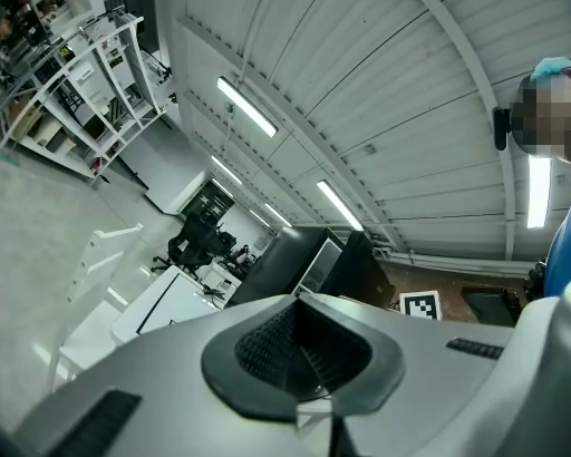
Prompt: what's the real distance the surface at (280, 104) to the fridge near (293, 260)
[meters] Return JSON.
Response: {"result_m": 2.25}

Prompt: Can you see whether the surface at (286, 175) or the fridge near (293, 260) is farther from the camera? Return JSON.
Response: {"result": "surface at (286, 175)"}

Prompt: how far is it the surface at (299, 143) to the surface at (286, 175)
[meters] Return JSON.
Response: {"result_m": 1.22}

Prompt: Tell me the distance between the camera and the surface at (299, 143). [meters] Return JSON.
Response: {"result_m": 2.54}

